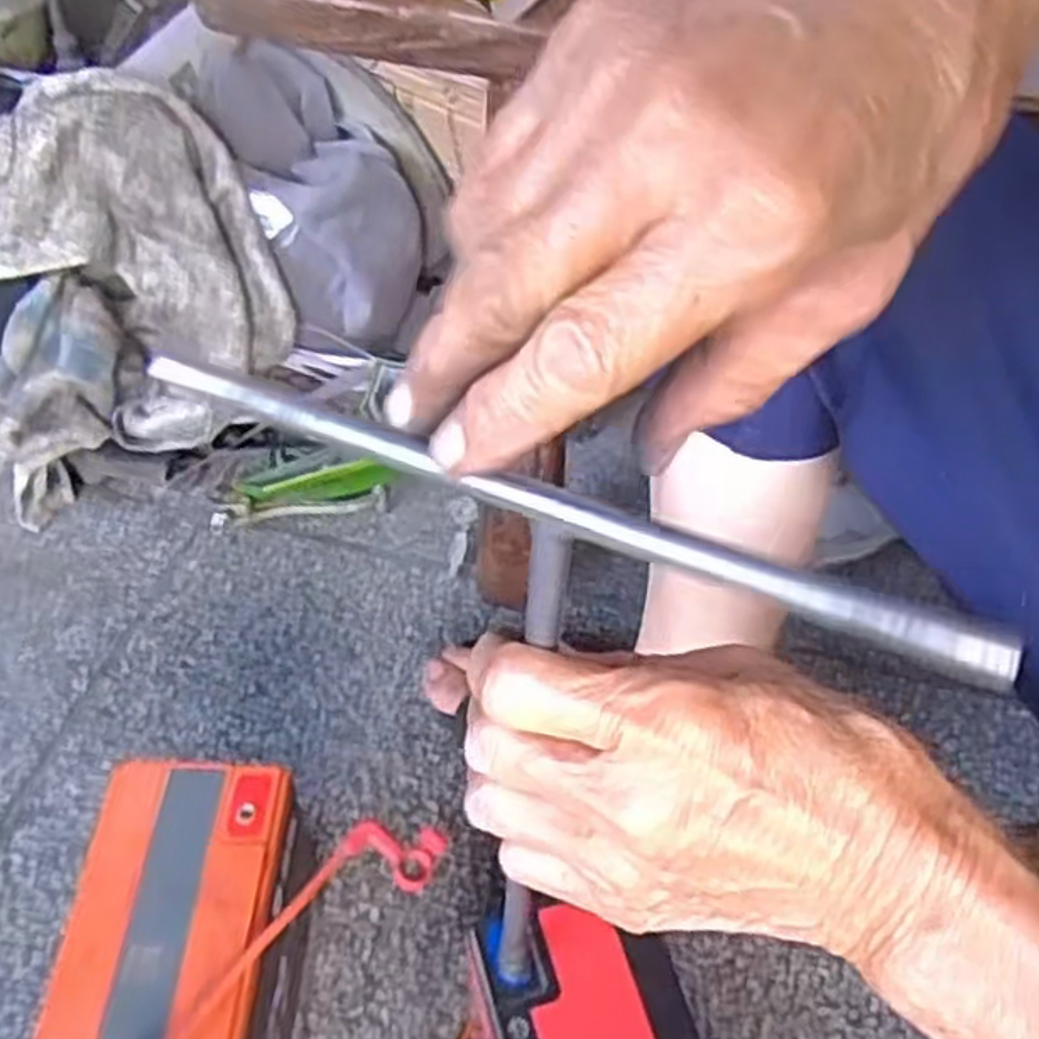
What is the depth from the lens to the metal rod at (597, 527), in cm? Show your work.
Edge pixels: (148, 373), (1019, 666)
True span across the line of sight ≈ 20.1 cm
Span in the image = √((1019 - 148)² + (666 - 373)²) = 919 px
Focal length ≈ 1090 px
Distance from the camera = focal length × true span / span in the image = 1090 × 20.1 / 919 = 23.8 cm
